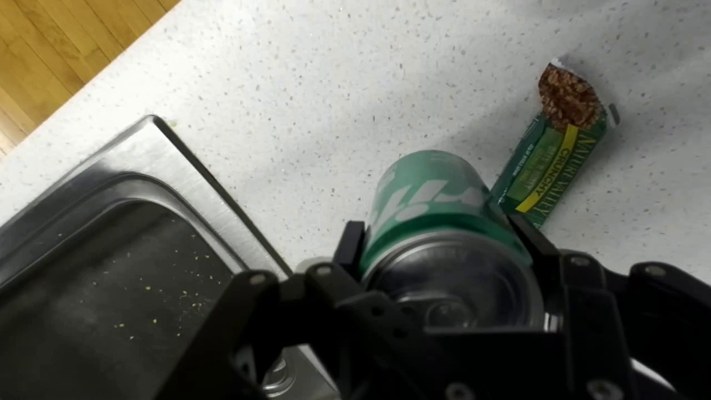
What's the depth of the surface at (435, 200) in this frame? Answer: About 14.0 cm.
What's the distance between the surface at (571, 68) and the can at (430, 192)? Answer: 18.5 cm
Please report the distance between the lens and the can at (430, 192). Answer: The camera is 14.7 cm from the can at (430, 192).
Tell me the distance between the camera and the surface at (571, 68). Answer: 26.7 cm, roughly.
The surface at (679, 16) vs the surface at (521, 286): is the first one farther from the camera? Answer yes or no. Answer: yes
Estimate how far the surface at (193, 120) lies from the surface at (679, 16) in the physical scene. Answer: Estimated: 32.8 cm.
